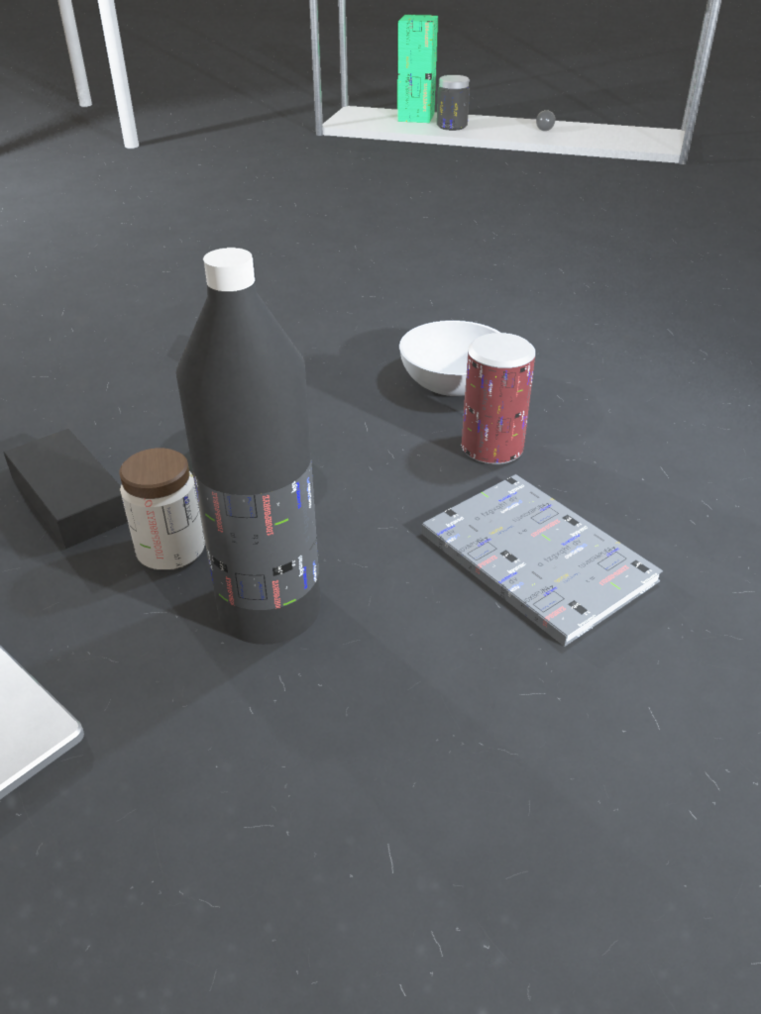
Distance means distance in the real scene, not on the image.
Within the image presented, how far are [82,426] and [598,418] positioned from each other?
578mm

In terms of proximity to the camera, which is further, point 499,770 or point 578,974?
point 499,770

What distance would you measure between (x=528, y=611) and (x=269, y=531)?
236mm

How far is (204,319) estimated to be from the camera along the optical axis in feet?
1.808

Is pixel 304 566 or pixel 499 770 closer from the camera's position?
pixel 499 770

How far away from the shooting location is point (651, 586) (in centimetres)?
74.9

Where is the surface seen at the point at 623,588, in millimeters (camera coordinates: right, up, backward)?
(208, -70, -730)

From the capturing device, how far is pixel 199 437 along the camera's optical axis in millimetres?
583

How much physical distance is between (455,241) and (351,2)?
7.602 feet

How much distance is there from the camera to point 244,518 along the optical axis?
2.018ft

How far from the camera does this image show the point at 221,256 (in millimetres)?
539

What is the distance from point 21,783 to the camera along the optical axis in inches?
23.45

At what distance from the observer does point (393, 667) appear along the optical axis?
67.9 centimetres

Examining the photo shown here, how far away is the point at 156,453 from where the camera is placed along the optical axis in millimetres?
742

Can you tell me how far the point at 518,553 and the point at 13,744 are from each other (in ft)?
1.429

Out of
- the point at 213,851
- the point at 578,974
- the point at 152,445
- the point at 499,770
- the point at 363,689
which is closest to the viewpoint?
the point at 578,974

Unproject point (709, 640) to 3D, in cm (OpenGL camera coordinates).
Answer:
(27.0, -10.9, -70.1)
